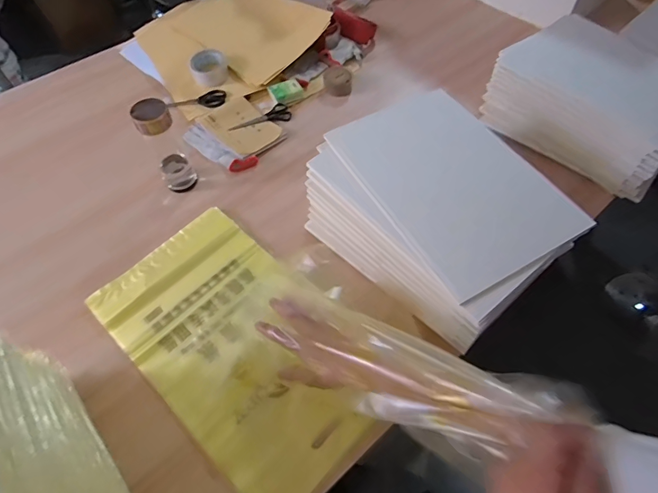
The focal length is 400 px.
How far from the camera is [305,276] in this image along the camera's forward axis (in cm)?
60.5

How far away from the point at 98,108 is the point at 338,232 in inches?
30.97

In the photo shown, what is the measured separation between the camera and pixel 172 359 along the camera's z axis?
26.34 inches

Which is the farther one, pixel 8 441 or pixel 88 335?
pixel 88 335

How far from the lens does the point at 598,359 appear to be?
170.4 centimetres

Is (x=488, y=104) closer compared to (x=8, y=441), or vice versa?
(x=8, y=441)

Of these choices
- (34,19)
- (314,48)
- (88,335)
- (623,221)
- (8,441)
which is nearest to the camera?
(8,441)

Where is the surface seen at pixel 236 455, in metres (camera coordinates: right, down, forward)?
(-0.134, 0.303, 0.591)

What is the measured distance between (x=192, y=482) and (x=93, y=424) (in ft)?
0.559

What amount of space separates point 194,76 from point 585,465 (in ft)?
3.525

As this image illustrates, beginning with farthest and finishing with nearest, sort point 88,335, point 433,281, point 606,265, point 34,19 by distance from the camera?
point 34,19 > point 606,265 > point 88,335 > point 433,281

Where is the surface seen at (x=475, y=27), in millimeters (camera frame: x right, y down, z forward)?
(460, -690, 1253)

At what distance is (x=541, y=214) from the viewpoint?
0.672m

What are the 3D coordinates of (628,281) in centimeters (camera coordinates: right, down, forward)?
(126.1, 14.9, 168.5)

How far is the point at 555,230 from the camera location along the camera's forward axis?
2.167ft

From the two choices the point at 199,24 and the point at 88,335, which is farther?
the point at 199,24

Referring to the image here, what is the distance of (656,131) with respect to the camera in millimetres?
785

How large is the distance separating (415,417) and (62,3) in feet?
9.240

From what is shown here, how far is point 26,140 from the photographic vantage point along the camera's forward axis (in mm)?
1061

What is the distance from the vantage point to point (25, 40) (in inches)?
85.54

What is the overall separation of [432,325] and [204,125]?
2.231 feet

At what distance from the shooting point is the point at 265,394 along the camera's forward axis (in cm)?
63.6

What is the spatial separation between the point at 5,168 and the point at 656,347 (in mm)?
2354
